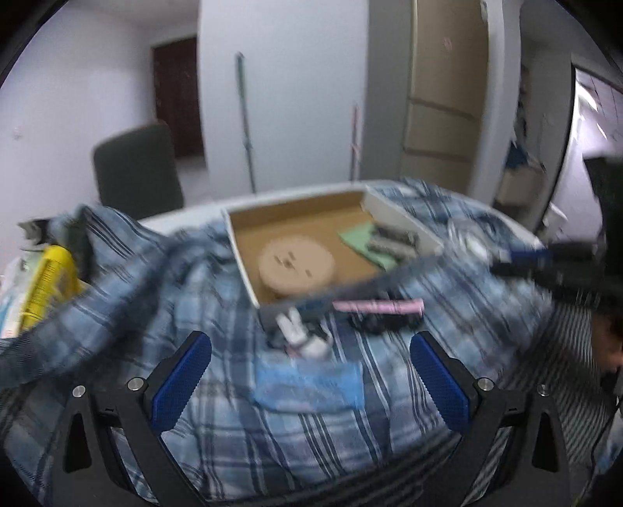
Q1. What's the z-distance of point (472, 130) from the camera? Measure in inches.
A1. ~36.0 inches.

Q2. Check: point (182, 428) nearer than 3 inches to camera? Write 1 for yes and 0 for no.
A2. 0

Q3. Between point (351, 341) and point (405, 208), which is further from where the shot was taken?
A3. Point (405, 208).

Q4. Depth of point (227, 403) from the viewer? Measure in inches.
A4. ~6.2 inches.

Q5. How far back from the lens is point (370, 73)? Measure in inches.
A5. ~40.6 inches.

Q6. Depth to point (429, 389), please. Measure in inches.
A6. ~3.3 inches.

